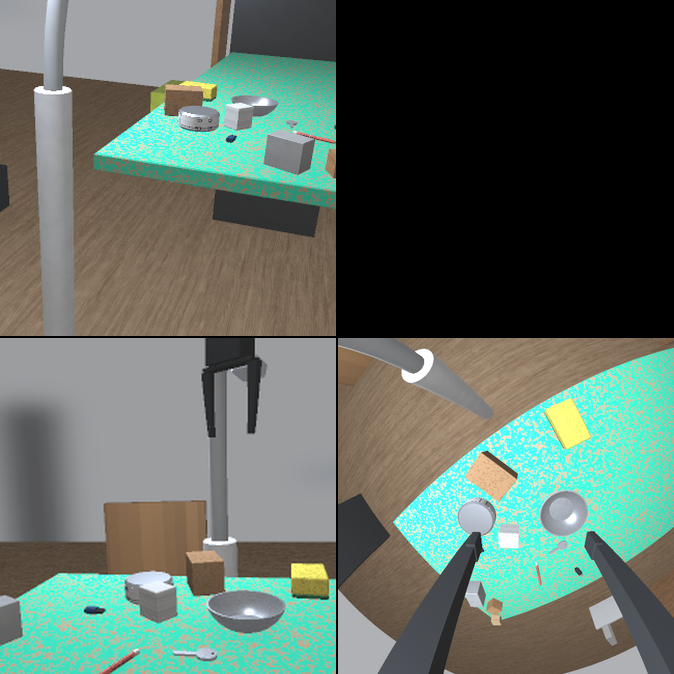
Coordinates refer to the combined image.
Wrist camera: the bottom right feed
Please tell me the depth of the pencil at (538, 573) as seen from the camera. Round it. The estimated depth of the pencil at (538, 573) from the camera is 0.46 m.
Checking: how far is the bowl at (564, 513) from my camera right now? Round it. In this image, the depth of the bowl at (564, 513) is roughly 0.39 m.
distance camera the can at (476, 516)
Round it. By my estimate, the can at (476, 516) is 0.38 m from the camera.
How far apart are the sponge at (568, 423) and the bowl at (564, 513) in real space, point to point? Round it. The bowl at (564, 513) lies at a distance from the sponge at (568, 423) of about 0.20 m.
